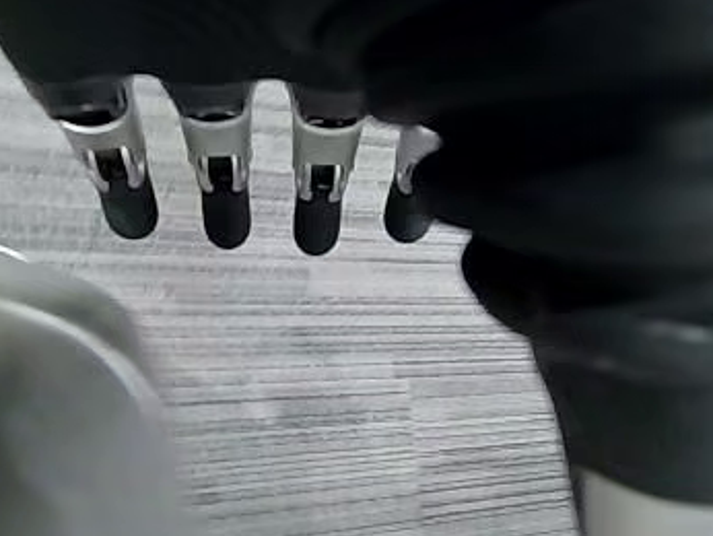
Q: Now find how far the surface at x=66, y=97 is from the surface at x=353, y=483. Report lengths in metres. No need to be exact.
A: 0.66 m
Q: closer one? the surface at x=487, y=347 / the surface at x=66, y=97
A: The surface at x=66, y=97
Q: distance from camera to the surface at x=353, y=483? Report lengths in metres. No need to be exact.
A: 0.71 m
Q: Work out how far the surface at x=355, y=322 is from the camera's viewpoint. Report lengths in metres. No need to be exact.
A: 0.75 m
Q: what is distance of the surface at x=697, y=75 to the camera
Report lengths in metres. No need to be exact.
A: 0.05 m
